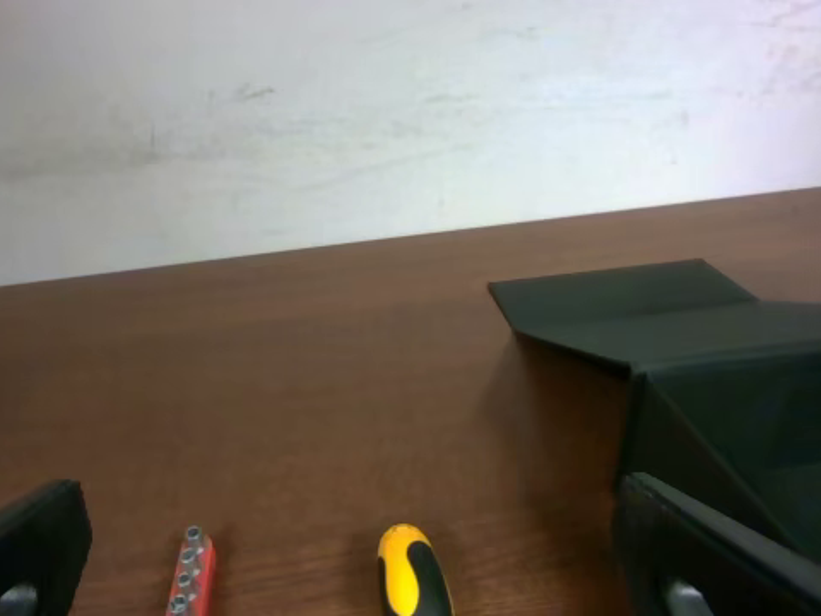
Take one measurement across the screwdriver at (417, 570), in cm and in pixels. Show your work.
True size ≈ 2.6 cm
Endpoints: (381, 575), (440, 568)
Size in the image = √((440 - 381)² + (575 - 568)²) = 59 px
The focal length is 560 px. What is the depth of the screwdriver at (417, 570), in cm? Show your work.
Distance from the camera = focal length × true size / size in the image = 560 × 2.6 / 59 = 24.7 cm
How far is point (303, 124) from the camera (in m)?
0.574
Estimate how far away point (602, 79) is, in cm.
57.6
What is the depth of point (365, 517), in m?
0.306
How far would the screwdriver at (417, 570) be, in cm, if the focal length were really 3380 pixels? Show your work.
Distance from the camera = focal length × true size / size in the image = 3380 × 2.6 / 59 = 148.9 cm
